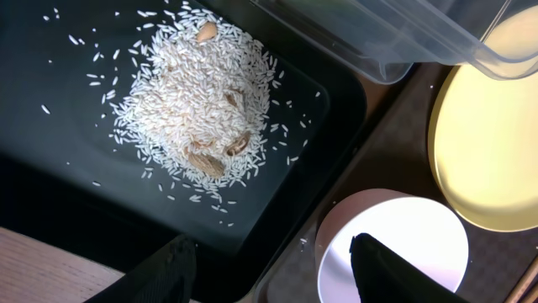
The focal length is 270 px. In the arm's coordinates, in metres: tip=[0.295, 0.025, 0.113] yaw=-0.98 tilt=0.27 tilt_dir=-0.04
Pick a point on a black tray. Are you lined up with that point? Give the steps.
Black tray: at (111, 222)
Where the gripper would land: (244, 159)
Error right in the picture ≈ -0.101 m
Error up in the picture ≈ -0.045 m
Picture right, in the arm's axes = (cos(yaw), sin(yaw)) = (cos(-0.98), sin(-0.98)) = (0.557, -0.830)
Picture up, in the arm's axes = (-sin(yaw), cos(yaw)) = (0.830, 0.557)
Move = error right × picture right + error up × picture up = -0.101 × (0.557, -0.830) + (-0.045) × (0.830, 0.557) = (-0.094, 0.059) m
Target = tip + move = (0.295, 0.025) + (-0.094, 0.059) = (0.201, 0.084) m
Length of the move = √((-0.094)² + 0.059²) = 0.111 m
Lined up (within 0.02 m)? 0.111 ≥ 0.02, so no
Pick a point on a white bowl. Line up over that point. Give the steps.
White bowl: at (412, 223)
Where the gripper would land: (244, 159)
Error right in the picture ≈ 0.135 m
Error up in the picture ≈ -0.054 m
Picture right, in the arm's axes = (cos(yaw), sin(yaw)) = (cos(-0.98), sin(-0.98)) = (0.557, -0.830)
Picture up, in the arm's axes = (-sin(yaw), cos(yaw)) = (0.830, 0.557)
Move = error right × picture right + error up × picture up = 0.135 × (0.557, -0.830) + (-0.054) × (0.830, 0.557) = (0.030, -0.142) m
Target = tip + move = (0.295, 0.025) + (0.030, -0.142) = (0.325, -0.117) m
Length of the move = √(0.030² + (-0.142)²) = 0.145 m
Lined up to begin with (within 0.02 m)? 0.145 ≥ 0.02, so no
